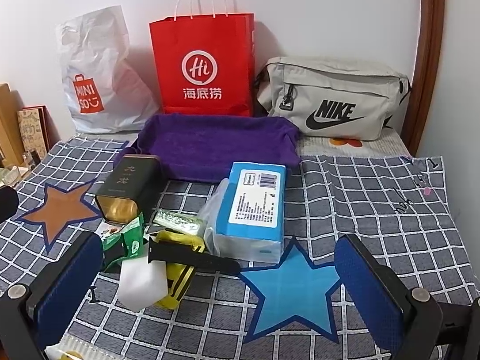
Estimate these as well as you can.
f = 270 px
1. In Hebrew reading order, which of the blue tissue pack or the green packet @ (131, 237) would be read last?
the green packet
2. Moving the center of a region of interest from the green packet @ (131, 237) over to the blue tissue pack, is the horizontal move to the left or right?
right
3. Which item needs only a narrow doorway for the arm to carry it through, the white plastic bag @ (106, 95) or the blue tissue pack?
the blue tissue pack
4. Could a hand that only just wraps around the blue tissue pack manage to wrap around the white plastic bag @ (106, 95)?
no
